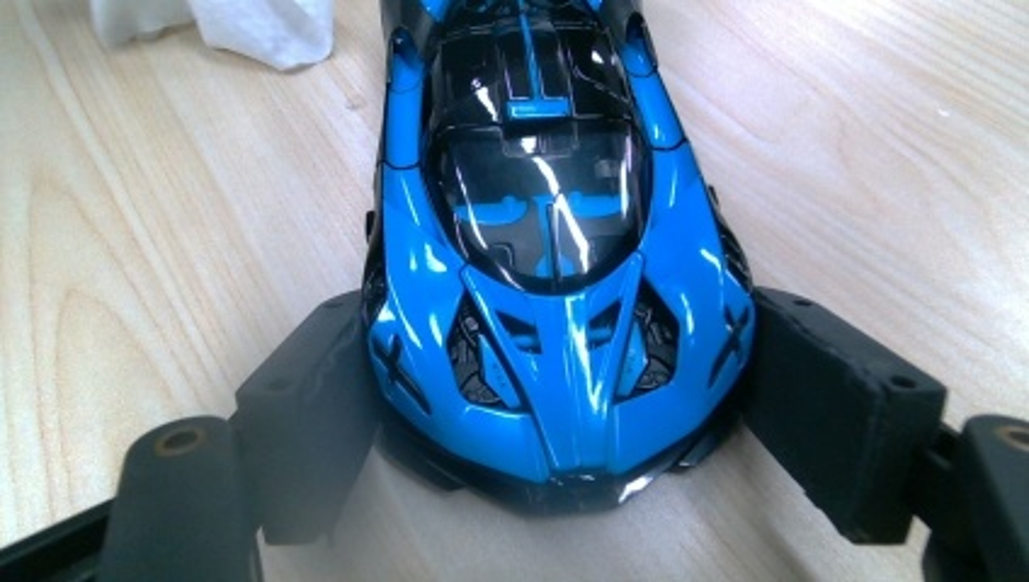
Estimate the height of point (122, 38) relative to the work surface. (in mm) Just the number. 0
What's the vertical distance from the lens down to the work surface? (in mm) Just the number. 101
